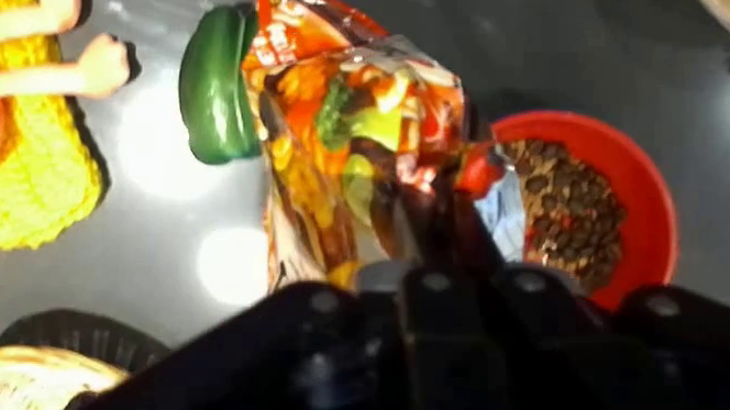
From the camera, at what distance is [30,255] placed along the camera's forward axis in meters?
0.480

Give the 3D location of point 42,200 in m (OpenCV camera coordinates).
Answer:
(-0.185, -0.002, 0.449)

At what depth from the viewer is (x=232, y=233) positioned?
19.28 inches

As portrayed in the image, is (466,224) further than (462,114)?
No

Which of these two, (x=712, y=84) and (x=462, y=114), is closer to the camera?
(x=462, y=114)

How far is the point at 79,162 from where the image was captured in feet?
1.466

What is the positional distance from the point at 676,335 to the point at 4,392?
0.444 metres

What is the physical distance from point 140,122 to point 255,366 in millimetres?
395

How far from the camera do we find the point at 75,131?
1.479 feet

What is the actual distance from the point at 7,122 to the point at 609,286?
0.362 metres

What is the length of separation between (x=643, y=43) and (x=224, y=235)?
0.910 ft

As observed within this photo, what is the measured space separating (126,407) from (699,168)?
1.567ft

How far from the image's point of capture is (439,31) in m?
0.482

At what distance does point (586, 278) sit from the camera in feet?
1.638

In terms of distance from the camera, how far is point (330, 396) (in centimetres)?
12.2

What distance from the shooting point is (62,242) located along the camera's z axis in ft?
1.576

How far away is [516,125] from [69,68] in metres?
0.250

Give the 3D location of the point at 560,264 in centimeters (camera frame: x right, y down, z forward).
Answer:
(11.6, 3.5, 49.8)

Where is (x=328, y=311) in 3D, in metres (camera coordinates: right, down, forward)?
(-0.005, 0.015, 0.117)

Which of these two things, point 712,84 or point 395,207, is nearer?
point 395,207

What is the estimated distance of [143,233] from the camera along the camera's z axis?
0.484m

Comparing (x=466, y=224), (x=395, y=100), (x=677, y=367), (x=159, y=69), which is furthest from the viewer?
(x=159, y=69)

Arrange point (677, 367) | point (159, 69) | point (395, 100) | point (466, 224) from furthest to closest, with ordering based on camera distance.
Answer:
point (159, 69), point (395, 100), point (466, 224), point (677, 367)
